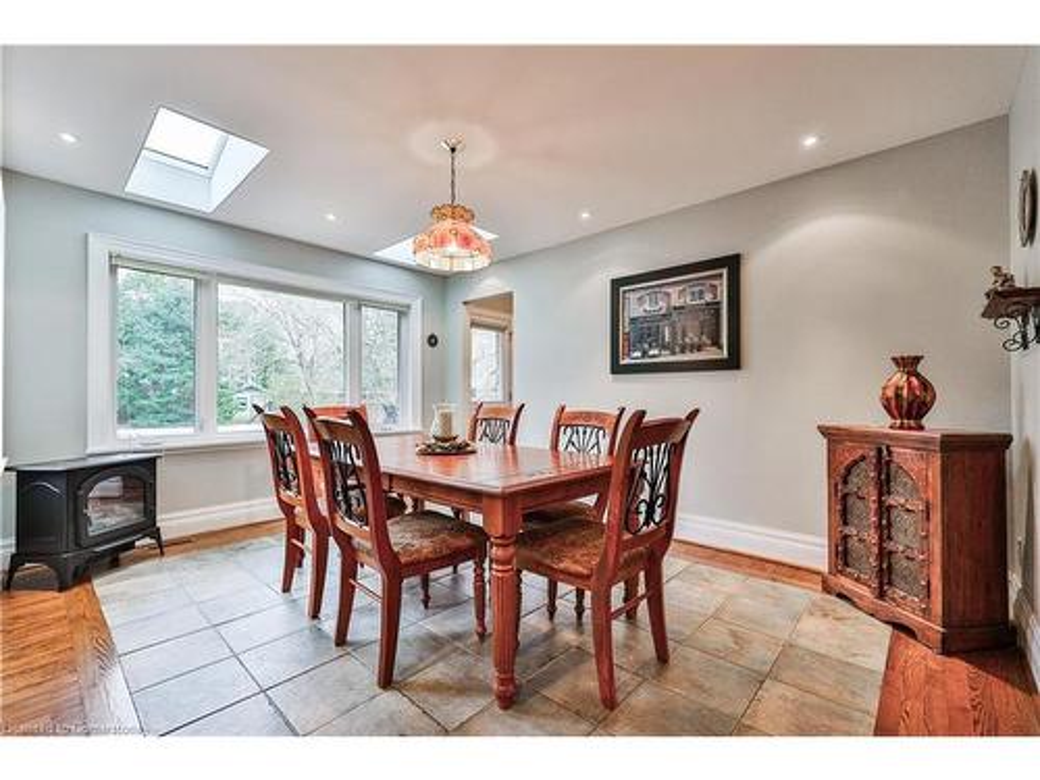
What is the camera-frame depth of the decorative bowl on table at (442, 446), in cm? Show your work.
Edges: (416, 446), (475, 446)
True size parallel to the image plane ≈ 30.6 cm
Apparent size = 475 − 416 = 59 px
Focal length ≈ 460 px
Depth = focal length × true size / apparent size = 460 × 30.6 / 59 = 238.6 cm
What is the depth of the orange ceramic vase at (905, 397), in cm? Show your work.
Edges: (908, 354), (908, 429)
True size parallel to the image plane ≈ 34.5 cm
Apparent size = 429 − 354 = 75 px
Depth = focal length × true size / apparent size = 460 × 34.5 / 75 = 211.6 cm
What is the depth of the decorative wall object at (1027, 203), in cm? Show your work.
Edges: (1028, 168), (1028, 246)
True size parallel to the image plane ≈ 31.5 cm
Apparent size = 246 − 168 = 78 px
Depth = focal length × true size / apparent size = 460 × 31.5 / 78 = 185.8 cm
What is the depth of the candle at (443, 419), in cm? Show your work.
Edges: (443, 403), (443, 440)
True size parallel to the image plane ≈ 19.7 cm
Apparent size = 440 − 403 = 37 px
Depth = focal length × true size / apparent size = 460 × 19.7 / 37 = 244.9 cm
